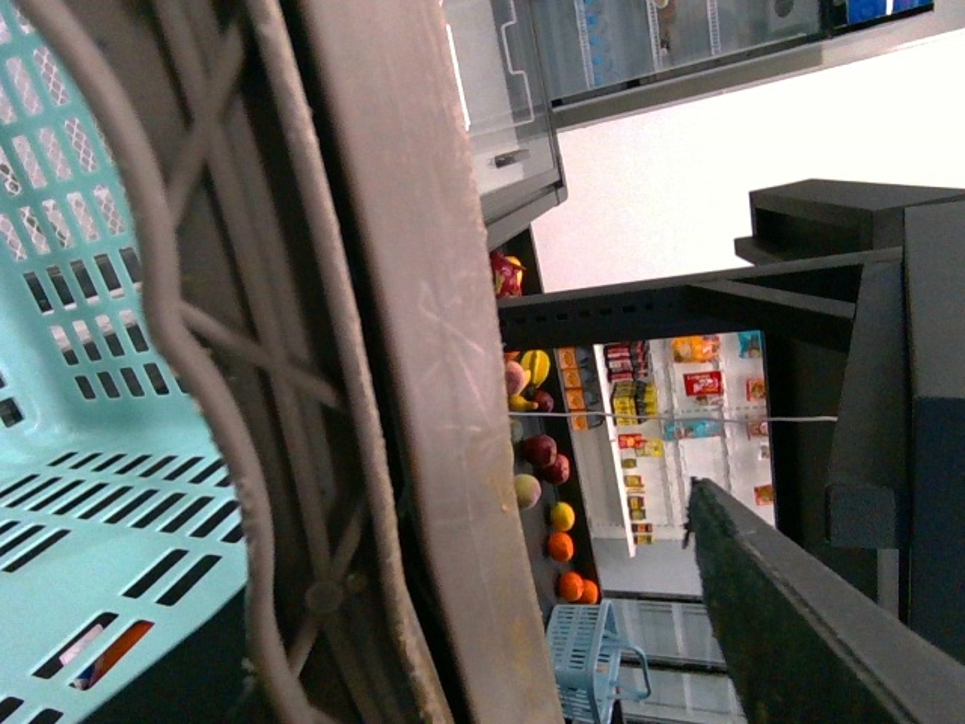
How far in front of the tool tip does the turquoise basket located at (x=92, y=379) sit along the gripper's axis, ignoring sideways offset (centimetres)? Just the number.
18.2
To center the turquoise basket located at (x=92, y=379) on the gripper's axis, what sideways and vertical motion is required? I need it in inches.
left by 8.1; down by 3.4
